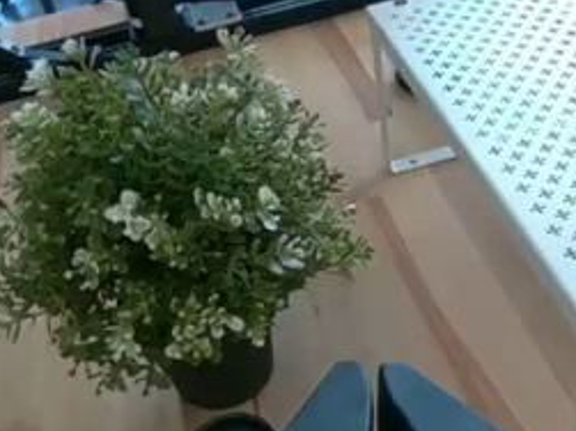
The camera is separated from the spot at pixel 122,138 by 331 mm.
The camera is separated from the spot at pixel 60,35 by 888 mm.
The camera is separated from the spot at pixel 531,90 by 413 mm.
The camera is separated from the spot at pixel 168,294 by 334 mm.
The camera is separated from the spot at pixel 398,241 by 542 mm.
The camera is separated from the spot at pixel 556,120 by 389 mm.
